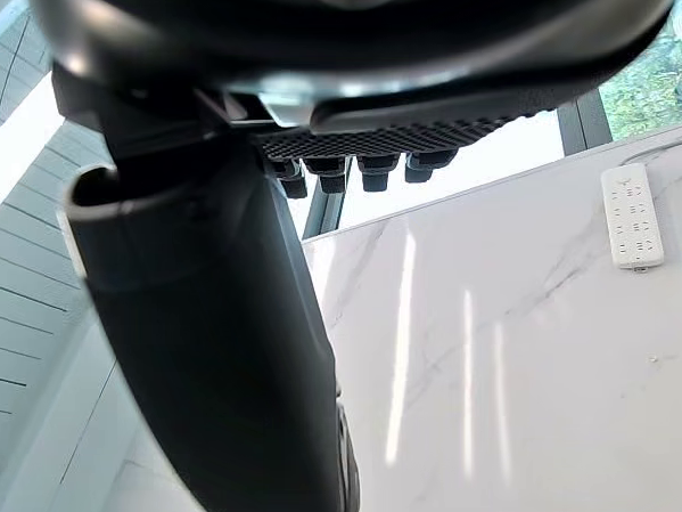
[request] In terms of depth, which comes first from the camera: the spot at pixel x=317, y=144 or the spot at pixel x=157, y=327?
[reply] the spot at pixel x=157, y=327
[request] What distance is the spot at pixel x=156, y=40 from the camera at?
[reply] roughly 0.044 meters
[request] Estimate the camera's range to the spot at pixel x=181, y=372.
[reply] roughly 0.055 meters
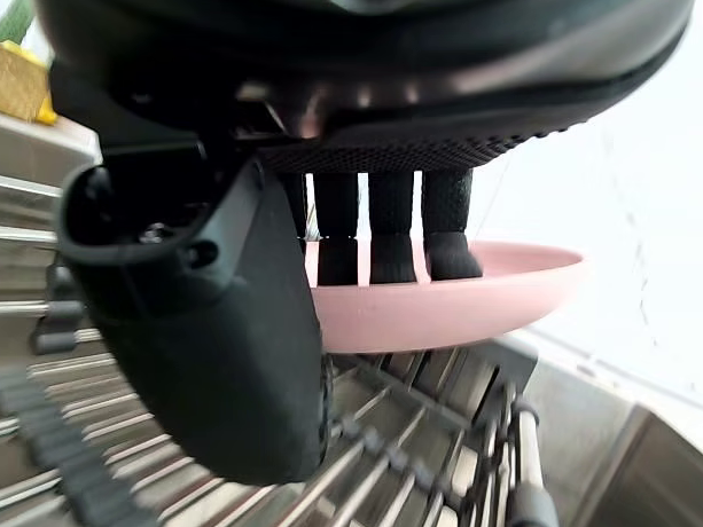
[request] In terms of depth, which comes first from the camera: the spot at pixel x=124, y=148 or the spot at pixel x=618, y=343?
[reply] the spot at pixel x=124, y=148
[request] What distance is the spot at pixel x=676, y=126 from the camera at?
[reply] roughly 0.336 meters
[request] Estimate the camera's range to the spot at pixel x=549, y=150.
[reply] roughly 0.381 meters
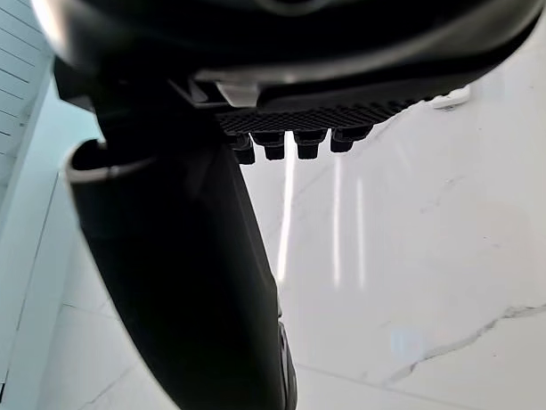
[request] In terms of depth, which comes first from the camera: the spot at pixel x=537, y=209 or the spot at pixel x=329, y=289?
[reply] the spot at pixel x=537, y=209
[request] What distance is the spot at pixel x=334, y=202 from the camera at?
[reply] roughly 0.670 meters
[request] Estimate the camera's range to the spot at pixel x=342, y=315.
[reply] roughly 0.585 meters
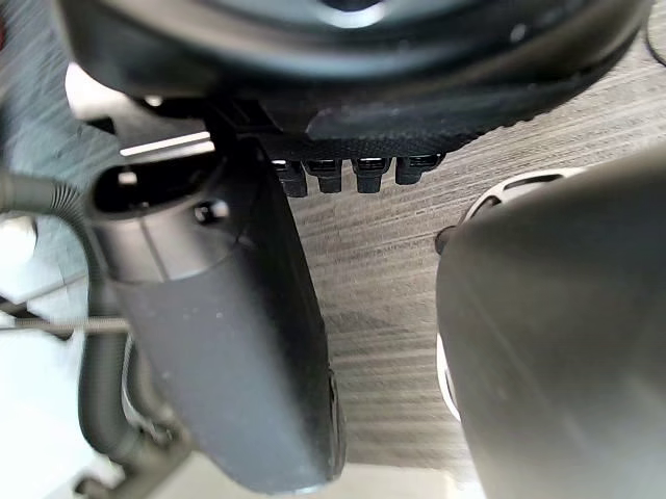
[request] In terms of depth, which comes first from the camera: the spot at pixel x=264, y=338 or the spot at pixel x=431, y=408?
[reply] the spot at pixel x=264, y=338
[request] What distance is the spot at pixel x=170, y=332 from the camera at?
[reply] roughly 0.059 meters
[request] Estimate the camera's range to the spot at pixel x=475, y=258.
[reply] roughly 0.086 meters
